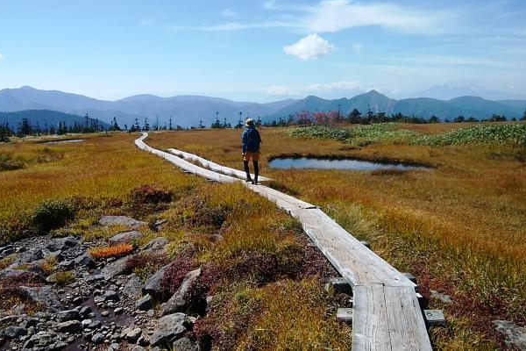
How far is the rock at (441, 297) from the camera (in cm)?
639.8
